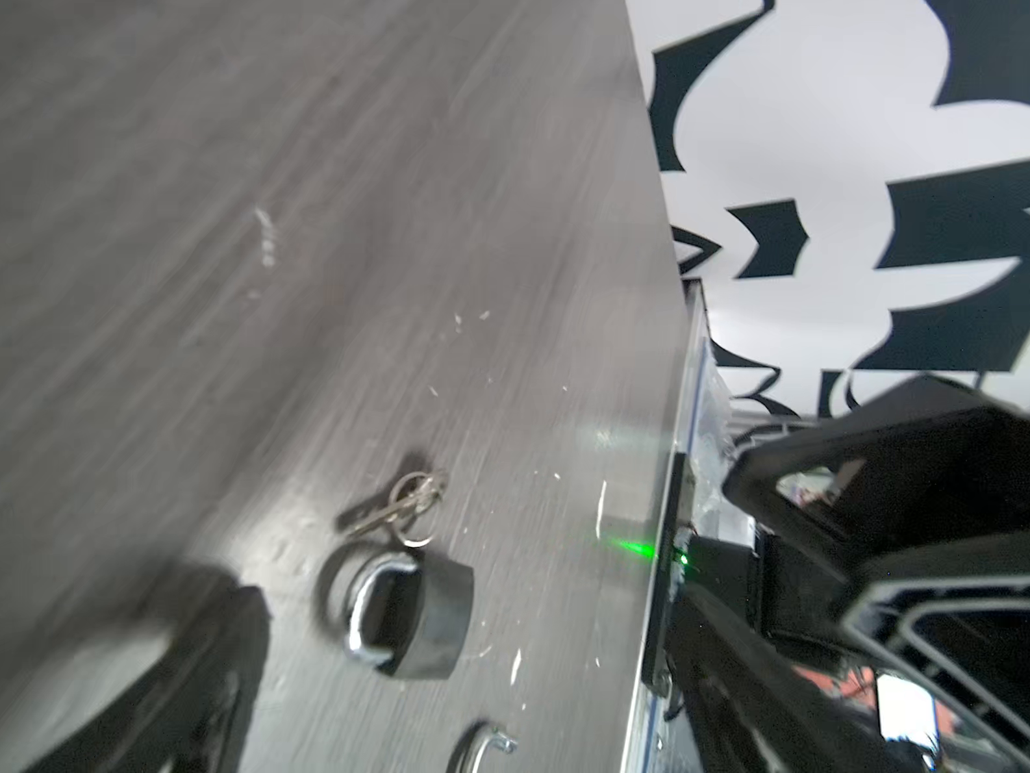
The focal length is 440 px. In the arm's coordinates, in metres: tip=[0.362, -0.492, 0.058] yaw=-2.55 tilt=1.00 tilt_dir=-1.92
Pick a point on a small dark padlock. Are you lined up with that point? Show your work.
Small dark padlock: pixel (415, 641)
Spot straight below the gripper: (347, 572)
Gap right in the picture: about 0.016 m
Gap up in the picture: about -0.021 m
Picture right, in the arm's axes = (cos(yaw), sin(yaw)) = (cos(-2.55), sin(-2.55)) = (-0.830, -0.558)
Picture up, in the arm's axes = (-sin(yaw), cos(yaw)) = (0.558, -0.830)
Move = gap right * picture right + gap up * picture up = 0.016 * (-0.830, -0.558) + (-0.021) * (0.558, -0.830) = (-0.025, 0.009) m
Goal = tip + move = (0.362, -0.492) + (-0.025, 0.009) = (0.337, -0.483) m
Length of the move = sqrt((-0.025)^2 + 0.009^2) = 0.027 m
Lined up (within 0.02 m)? 0.027 >= 0.02, so no
